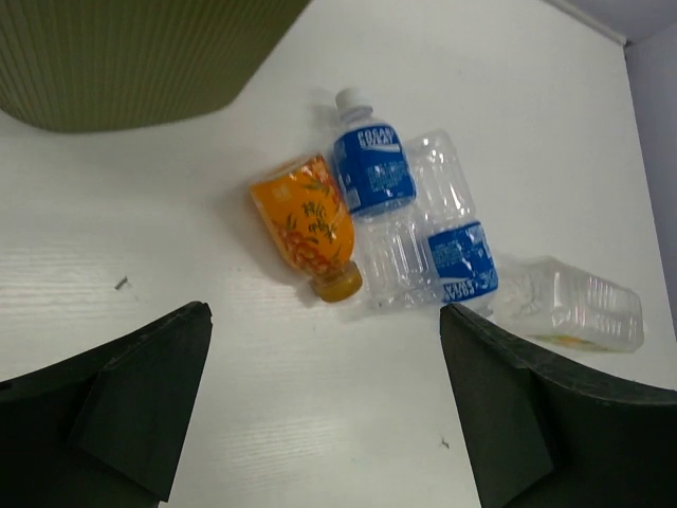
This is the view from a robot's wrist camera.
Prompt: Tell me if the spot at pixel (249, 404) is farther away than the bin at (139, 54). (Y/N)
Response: Y

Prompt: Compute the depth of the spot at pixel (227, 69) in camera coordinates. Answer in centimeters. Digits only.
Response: 28.8

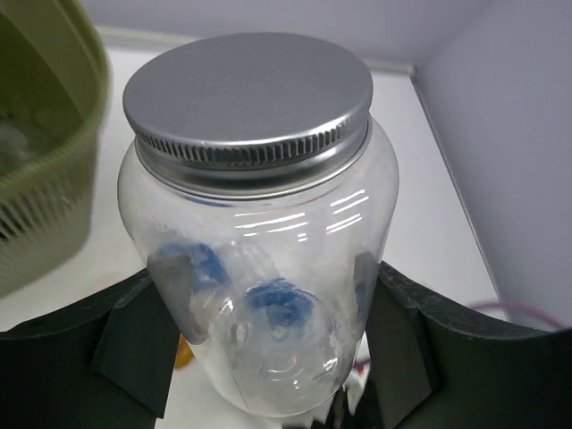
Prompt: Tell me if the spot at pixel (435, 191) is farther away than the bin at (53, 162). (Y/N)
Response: Y

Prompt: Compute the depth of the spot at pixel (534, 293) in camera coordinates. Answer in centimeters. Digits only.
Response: 72.8

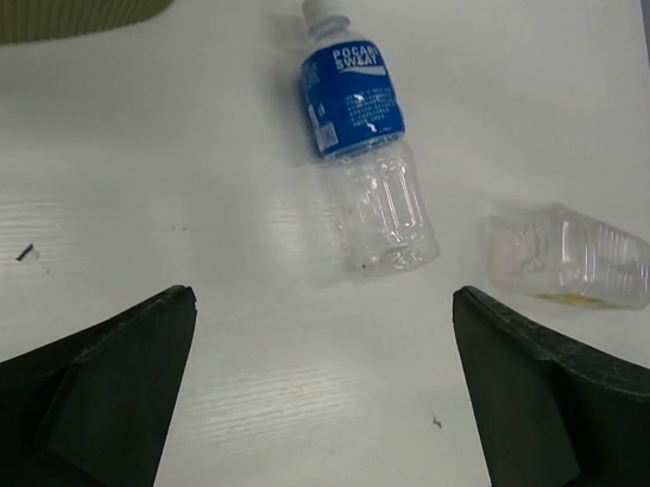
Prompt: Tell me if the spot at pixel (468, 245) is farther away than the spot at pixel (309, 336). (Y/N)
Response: Y

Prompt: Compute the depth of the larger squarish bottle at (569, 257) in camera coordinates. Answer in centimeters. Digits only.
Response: 39.3

